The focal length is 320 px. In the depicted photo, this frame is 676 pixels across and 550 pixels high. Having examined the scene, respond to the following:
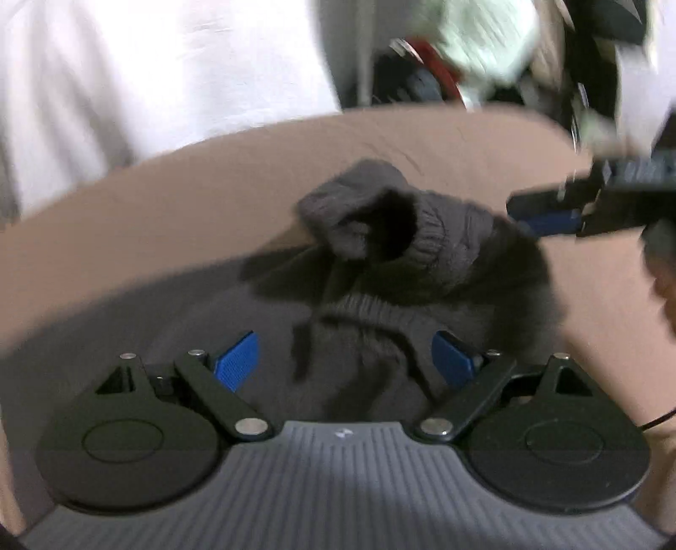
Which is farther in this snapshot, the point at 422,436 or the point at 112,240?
the point at 112,240

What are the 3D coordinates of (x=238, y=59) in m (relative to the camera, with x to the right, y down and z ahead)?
(-0.215, -0.454, 0.525)

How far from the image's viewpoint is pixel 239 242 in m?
0.294

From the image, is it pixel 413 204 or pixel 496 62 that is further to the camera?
pixel 496 62

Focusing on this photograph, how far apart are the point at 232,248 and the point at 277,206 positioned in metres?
0.071

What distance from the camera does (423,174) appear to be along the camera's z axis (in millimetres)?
365

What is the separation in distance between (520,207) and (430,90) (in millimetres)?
773

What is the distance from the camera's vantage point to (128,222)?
31.9 centimetres

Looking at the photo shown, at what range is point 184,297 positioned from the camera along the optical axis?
0.252m

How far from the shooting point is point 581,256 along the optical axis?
0.295m

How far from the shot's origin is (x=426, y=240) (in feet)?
0.652

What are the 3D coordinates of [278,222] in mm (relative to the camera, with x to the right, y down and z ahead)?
(-62, -52, 310)

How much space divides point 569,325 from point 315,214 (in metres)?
0.251

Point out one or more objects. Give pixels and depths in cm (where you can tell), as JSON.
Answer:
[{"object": "sweater", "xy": [406, 270]}, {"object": "bed", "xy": [169, 203], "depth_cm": 33.7}]

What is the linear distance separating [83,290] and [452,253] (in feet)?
1.182

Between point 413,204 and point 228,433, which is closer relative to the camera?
point 228,433

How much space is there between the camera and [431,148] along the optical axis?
0.408m

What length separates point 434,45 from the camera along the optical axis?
74.9cm
